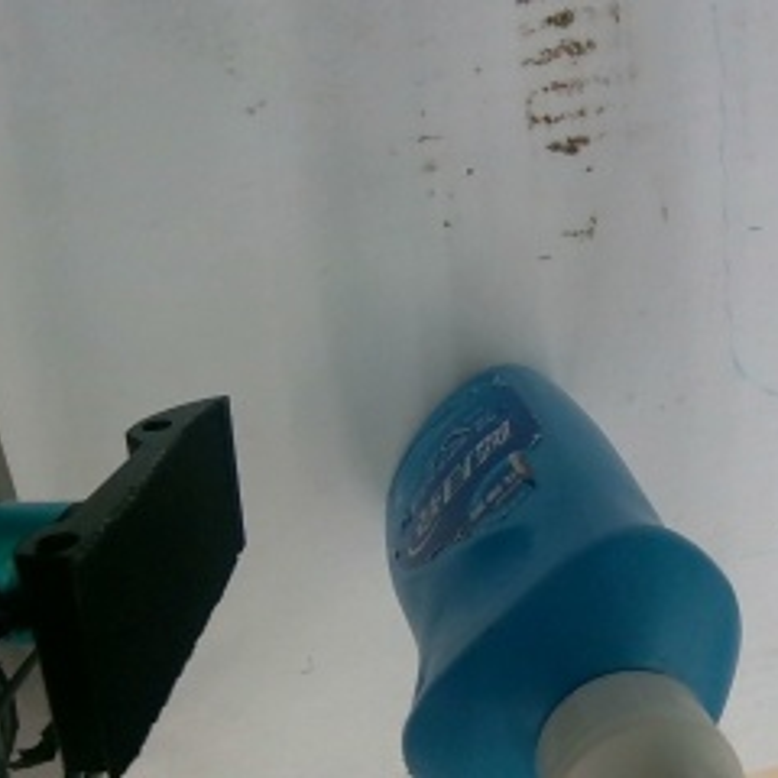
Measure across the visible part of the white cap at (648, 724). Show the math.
Real size ≈ 2.8 cm
Edge pixels: (546, 724), (714, 724)
Size in pixels = 714 − 546 = 168 px
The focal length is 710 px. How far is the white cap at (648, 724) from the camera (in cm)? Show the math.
Depth = focal length × real size ÷ size in pixels = 710 × 2.8 ÷ 168 = 11.8 cm
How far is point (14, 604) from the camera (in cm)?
7.0
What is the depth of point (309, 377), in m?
0.288
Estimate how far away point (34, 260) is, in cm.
26.7
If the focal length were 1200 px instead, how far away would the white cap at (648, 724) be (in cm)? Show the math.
Depth = focal length × real size ÷ size in pixels = 1200 × 2.8 ÷ 168 = 20.0 cm
